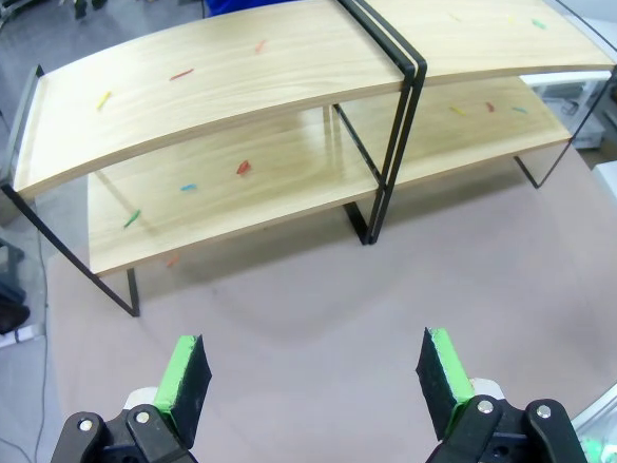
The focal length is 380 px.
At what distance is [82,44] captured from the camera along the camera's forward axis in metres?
2.228

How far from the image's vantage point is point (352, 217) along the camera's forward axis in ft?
2.183

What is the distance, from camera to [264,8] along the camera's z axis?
1.364 ft

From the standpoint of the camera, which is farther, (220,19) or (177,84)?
(220,19)

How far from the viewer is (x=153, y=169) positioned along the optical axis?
0.519 metres

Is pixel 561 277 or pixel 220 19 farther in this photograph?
pixel 561 277

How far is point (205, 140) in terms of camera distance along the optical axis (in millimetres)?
544

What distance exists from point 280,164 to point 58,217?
1497mm

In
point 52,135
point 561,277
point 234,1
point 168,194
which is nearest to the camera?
point 52,135

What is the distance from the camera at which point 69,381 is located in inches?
20.17

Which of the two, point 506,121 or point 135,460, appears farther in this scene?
point 506,121

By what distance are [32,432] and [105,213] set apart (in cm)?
144.5

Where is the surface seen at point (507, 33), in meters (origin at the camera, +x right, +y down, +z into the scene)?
(0.265, -0.265, 0.415)

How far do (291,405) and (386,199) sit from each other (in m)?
0.323

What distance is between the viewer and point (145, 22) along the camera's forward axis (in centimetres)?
230.7

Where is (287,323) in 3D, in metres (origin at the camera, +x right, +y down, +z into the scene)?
(-0.032, 0.141, 0.575)

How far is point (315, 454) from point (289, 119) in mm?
495

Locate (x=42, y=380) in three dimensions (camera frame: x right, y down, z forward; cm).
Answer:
(-116.5, 64.5, 130.1)

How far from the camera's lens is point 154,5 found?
243.5 centimetres

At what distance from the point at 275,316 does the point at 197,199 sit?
0.217m

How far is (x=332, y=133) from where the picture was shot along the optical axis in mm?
553

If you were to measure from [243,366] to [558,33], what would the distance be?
27.60 inches

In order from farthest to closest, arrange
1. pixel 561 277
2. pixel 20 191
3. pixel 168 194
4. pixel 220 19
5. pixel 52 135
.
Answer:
pixel 561 277 > pixel 168 194 > pixel 220 19 > pixel 52 135 > pixel 20 191
